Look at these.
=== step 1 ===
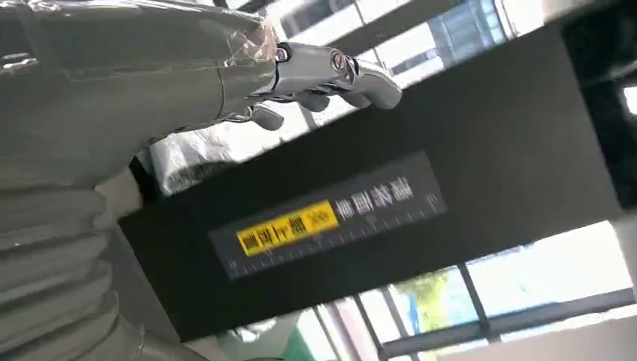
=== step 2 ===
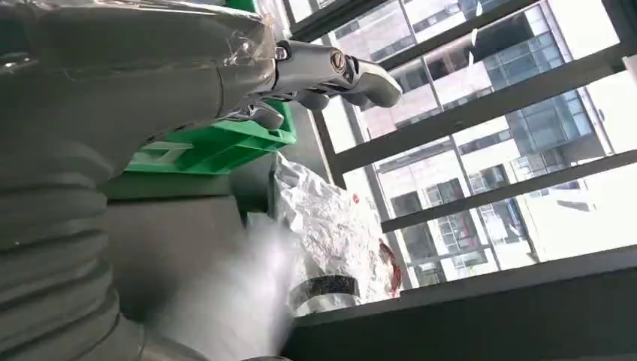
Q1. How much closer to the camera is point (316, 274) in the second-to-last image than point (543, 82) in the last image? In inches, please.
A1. 49.5 in

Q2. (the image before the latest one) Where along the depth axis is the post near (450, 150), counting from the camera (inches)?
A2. About 8.5 in

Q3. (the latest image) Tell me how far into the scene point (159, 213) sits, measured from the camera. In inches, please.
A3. About 10.4 in

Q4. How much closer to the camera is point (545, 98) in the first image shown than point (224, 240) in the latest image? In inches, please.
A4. 5.0 in

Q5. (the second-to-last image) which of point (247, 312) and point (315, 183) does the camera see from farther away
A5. Point (247, 312)

